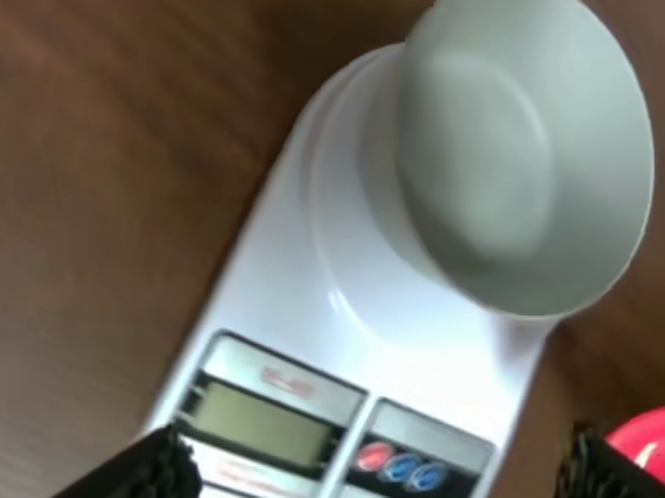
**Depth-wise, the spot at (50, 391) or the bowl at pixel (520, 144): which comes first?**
the spot at (50, 391)

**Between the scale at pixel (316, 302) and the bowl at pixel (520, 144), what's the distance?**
about 11.3 centimeters

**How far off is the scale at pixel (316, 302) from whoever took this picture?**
about 22.4 centimeters

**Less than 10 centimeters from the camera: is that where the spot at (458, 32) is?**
no

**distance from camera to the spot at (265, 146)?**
about 24.3 centimeters

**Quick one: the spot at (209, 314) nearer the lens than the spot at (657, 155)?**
yes

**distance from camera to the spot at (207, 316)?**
about 21.1 centimeters

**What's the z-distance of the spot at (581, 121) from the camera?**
about 23.1 centimeters

